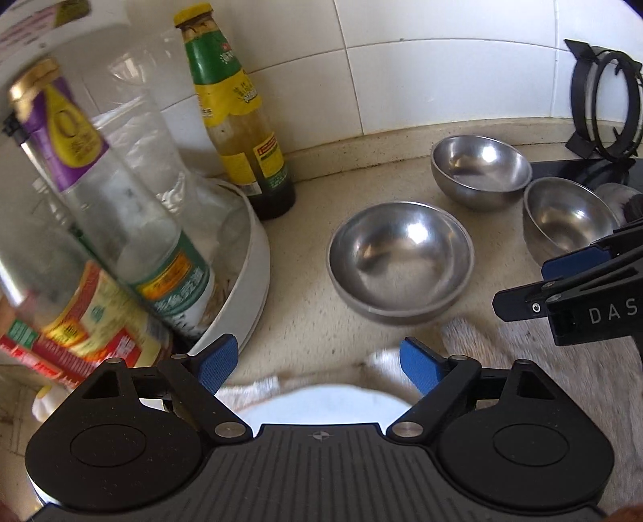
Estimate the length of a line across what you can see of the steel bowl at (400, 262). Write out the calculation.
True span ≈ 11.3 cm
Edges: (326, 262), (474, 262)
Apparent span = 474 - 326 = 148 px
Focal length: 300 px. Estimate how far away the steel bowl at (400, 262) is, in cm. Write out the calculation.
Distance = focal length * true span / apparent span = 300 * 11.3 / 148 = 22.9 cm
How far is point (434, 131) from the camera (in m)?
0.35
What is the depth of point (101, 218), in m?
0.14
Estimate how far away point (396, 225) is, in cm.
25.2
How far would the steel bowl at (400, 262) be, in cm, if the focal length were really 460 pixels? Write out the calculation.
Distance = focal length * true span / apparent span = 460 * 11.3 / 148 = 35.1 cm
